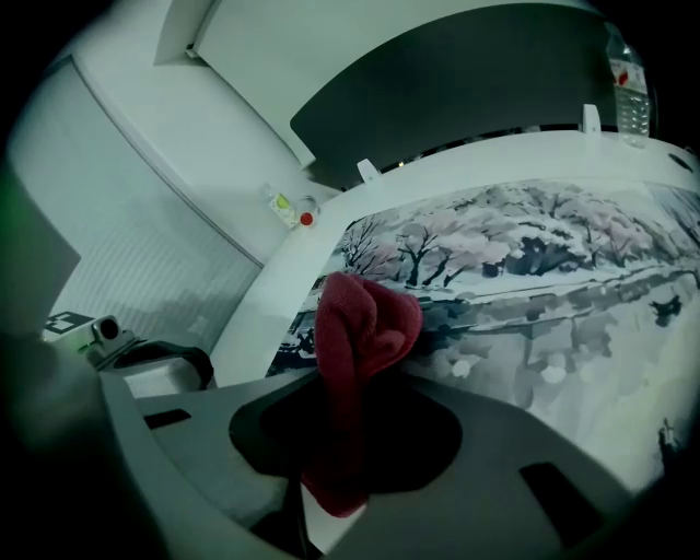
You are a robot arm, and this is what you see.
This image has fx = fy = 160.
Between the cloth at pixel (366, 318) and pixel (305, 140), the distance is 48.3 centimetres.
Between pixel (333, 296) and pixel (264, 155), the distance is 71.0 centimetres.
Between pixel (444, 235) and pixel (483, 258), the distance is 4.9 centimetres.
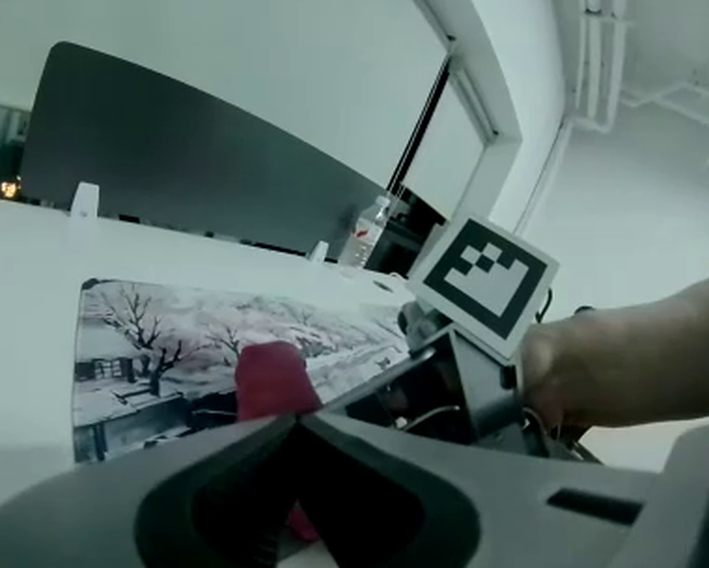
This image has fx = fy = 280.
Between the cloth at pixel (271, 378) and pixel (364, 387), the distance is 6.4 centimetres.
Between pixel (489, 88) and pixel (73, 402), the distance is 176.2 centimetres.
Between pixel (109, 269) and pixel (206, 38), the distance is 54.3 centimetres.
